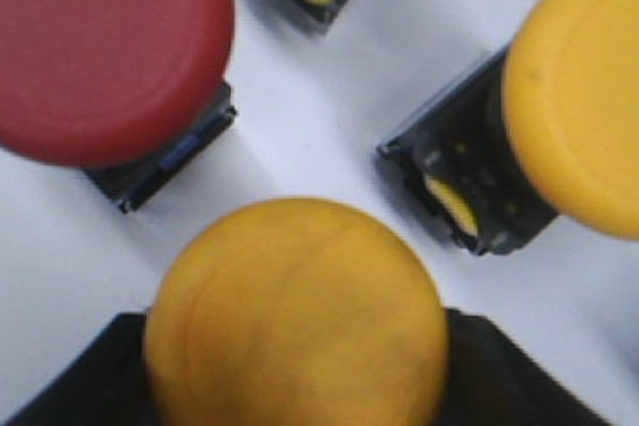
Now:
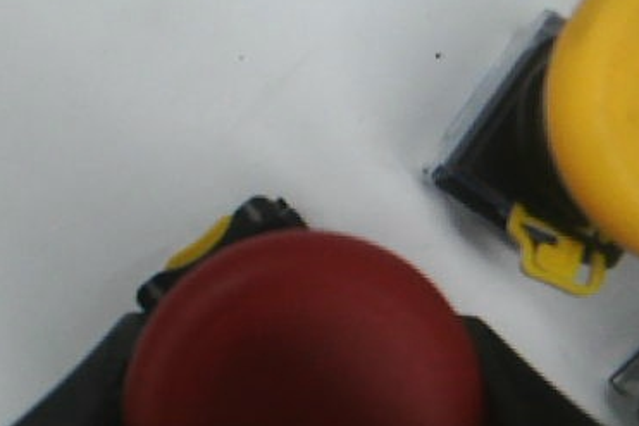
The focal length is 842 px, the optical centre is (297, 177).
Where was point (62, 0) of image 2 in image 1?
out of view
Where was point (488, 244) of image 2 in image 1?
[275, 21]
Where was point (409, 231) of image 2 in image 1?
hidden
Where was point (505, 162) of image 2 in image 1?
out of view
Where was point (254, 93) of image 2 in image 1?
out of view
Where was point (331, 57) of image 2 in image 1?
out of view
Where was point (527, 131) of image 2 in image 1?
out of view
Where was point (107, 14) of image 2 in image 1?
out of view
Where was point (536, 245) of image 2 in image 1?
out of view
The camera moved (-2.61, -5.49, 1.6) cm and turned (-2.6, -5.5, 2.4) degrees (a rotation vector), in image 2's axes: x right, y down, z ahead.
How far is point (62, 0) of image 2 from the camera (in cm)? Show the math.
Match in image 1: out of view, so can't triangulate
Depth: about 16.3 cm
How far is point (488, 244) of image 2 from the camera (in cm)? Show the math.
Match in image 1: (275, 21)
Lens distortion: small
Corrected for the turn = (275, 21) rotated by (2.6, 5.5, -2.4) degrees = (349, -20)
Disparity in y = -20 - 244 = -264 px
Pixels from centre = -20 - 177 = -197 px
Depth = (focal length * move down - pixels from centre * move ahead) / disparity = (842 * (-5.49) - (-197) * 1.6) / (-264) = (-4622.58 - (-315.2)) / (-264) = -4307.38 / (-264) = 16.3 cm
